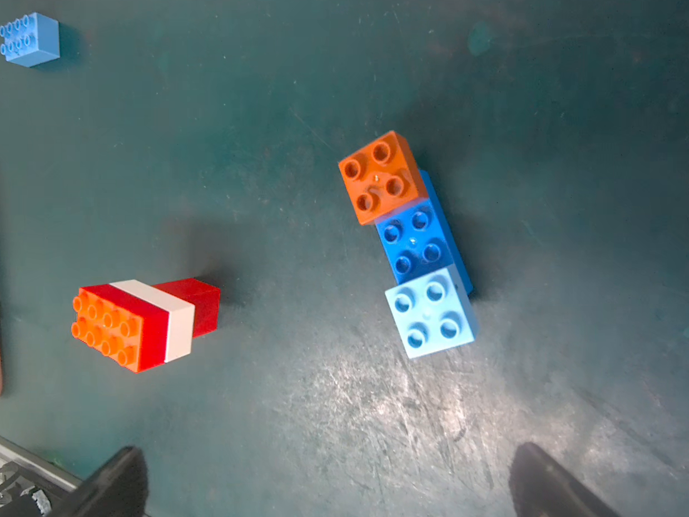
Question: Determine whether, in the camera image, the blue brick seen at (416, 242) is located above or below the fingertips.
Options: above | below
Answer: above

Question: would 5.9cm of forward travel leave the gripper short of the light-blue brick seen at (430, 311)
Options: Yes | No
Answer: Yes

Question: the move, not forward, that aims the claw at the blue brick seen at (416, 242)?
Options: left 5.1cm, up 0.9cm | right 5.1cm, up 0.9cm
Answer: right 5.1cm, up 0.9cm

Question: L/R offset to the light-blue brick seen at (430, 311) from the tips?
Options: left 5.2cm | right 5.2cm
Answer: right 5.2cm

